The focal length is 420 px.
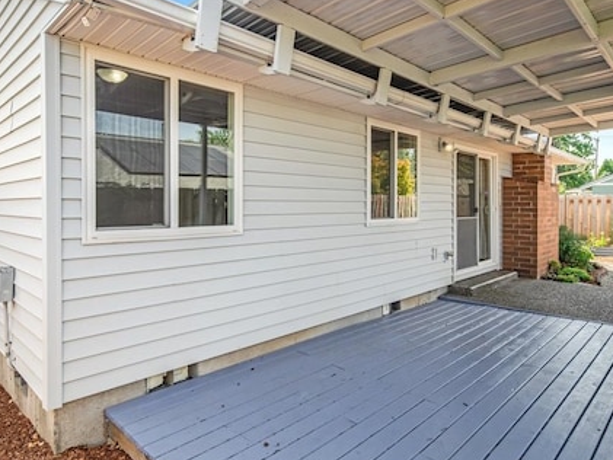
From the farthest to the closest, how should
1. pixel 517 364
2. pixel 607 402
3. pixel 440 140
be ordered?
pixel 440 140, pixel 517 364, pixel 607 402

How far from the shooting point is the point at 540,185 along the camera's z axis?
8.13 m

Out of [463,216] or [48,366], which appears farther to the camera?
[463,216]

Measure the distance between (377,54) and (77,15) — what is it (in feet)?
7.84

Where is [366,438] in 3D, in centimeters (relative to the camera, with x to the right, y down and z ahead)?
(36, 126, 264)

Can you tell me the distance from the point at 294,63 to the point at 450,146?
13.3 feet

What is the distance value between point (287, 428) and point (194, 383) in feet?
3.26

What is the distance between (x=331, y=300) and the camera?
4.66 meters

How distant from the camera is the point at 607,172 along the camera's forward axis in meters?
42.3

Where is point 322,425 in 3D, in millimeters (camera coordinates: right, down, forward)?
(100, 1260, 2797)

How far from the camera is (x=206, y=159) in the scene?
3393 millimetres

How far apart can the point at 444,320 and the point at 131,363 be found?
3.73 m

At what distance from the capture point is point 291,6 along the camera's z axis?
2.83 meters

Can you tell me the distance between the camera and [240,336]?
3768mm

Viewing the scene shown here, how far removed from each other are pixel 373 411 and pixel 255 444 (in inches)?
34.6

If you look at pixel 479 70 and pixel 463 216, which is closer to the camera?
pixel 479 70

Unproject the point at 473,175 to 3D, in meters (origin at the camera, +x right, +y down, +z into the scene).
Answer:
(3.03, -1.01, 7.55)

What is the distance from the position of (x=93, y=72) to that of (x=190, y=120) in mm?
764

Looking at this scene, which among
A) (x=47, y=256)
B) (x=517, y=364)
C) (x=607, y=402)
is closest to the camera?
(x=47, y=256)

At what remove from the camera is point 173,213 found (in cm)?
319

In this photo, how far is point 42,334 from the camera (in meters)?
2.71

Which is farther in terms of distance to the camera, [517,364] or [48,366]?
[517,364]

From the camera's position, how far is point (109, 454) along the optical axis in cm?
280
